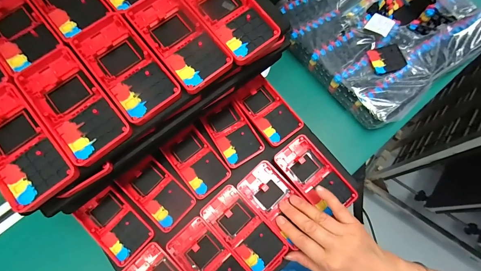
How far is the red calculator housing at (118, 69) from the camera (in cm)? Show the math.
Edge pixels: (94, 25), (160, 111)
True size ≈ 11.6 cm
Apparent size = √((160 - 94)² + (111 - 25)²) = 108 px
Focal length ≈ 250 px
Depth = focal length × true size / apparent size = 250 × 11.6 / 108 = 26.9 cm
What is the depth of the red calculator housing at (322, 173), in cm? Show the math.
Edge pixels: (289, 142), (349, 205)
True size ≈ 13.0 cm
Apparent size = √((349 - 289)² + (205 - 142)²) = 87 px
Depth = focal length × true size / apparent size = 250 × 13.0 / 87 = 37.4 cm
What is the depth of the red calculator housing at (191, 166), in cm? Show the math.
Edge pixels: (176, 135), (217, 188)
True size ≈ 10.0 cm
Apparent size = √((217 - 176)² + (188 - 135)²) = 67 px
Depth = focal length × true size / apparent size = 250 × 10.0 / 67 = 37.3 cm
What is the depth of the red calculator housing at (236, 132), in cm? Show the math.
Edge pixels: (213, 107), (248, 160)
True size ≈ 9.8 cm
Apparent size = √((248 - 213)² + (160 - 107)²) = 64 px
Depth = focal length × true size / apparent size = 250 × 9.8 / 64 = 38.3 cm
